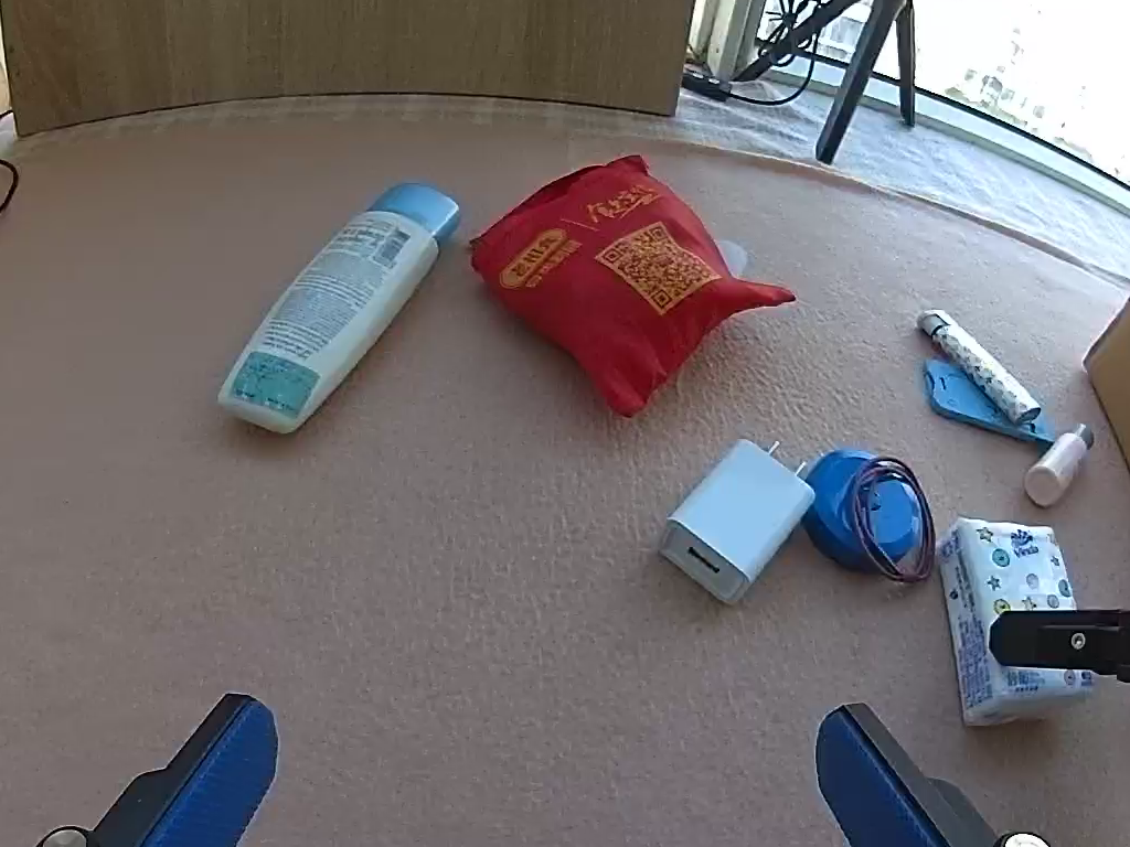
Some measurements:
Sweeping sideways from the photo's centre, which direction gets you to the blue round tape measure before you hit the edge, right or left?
right
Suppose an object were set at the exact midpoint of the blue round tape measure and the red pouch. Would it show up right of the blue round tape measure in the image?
no
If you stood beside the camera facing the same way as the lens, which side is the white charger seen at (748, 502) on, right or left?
right
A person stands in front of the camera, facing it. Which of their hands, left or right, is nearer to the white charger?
left
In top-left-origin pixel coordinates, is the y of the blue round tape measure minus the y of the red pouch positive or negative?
positive
